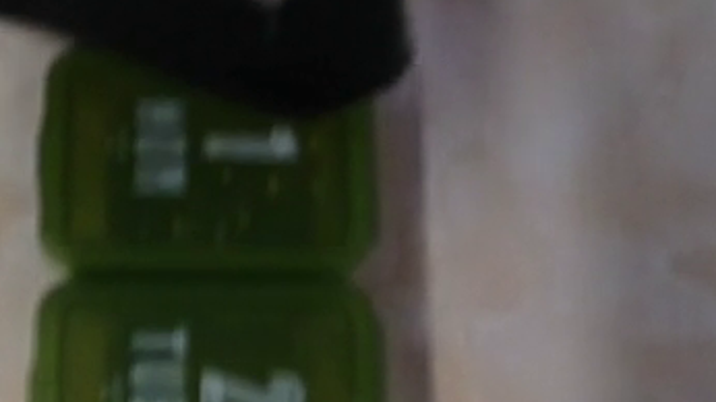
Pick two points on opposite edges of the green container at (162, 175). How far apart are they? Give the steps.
Real size ≈ 4.0 cm
Edges: (40, 160), (373, 160)
Apparent size = 373 - 40 = 333 px
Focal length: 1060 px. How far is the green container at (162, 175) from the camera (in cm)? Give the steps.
Distance from the camera = focal length × real size / apparent size = 1060 × 4.0 / 333 = 12.7 cm
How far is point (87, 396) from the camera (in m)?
0.12
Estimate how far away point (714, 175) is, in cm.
15.8
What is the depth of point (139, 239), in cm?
12.3
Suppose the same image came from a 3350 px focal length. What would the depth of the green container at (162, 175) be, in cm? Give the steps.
Distance from the camera = focal length × real size / apparent size = 3350 × 4.0 / 333 = 40.2 cm
